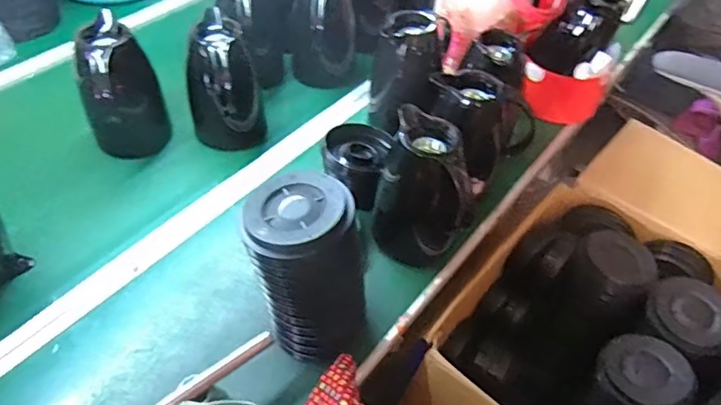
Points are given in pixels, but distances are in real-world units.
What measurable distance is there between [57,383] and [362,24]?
2.745 feet

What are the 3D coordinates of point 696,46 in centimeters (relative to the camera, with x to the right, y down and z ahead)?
(88.0, -41.0, 140.8)

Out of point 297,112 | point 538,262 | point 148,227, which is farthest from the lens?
point 297,112

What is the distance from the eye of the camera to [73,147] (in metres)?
0.91

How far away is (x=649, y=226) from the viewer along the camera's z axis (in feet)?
3.08

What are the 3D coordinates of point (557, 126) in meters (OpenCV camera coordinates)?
(0.378, -0.145, 1.032)

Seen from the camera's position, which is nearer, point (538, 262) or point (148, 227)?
point (148, 227)

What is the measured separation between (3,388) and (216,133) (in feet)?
1.58

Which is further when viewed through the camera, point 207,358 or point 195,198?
point 195,198

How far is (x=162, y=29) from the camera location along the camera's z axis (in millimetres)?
1151

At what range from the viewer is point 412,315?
0.74 meters

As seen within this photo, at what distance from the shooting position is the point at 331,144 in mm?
863

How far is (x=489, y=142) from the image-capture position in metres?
0.80

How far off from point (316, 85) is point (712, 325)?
790mm

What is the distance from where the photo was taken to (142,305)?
728mm

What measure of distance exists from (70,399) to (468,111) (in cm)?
63.1

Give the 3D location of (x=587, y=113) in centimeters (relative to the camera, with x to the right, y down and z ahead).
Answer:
(42.8, -16.8, 101.0)

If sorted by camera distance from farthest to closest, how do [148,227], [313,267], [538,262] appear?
[538,262]
[148,227]
[313,267]

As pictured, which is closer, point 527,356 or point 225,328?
point 225,328

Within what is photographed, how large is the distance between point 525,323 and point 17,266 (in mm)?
773

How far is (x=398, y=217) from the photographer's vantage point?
0.77 m

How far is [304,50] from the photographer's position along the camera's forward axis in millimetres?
1019

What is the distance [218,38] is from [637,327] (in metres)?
0.79
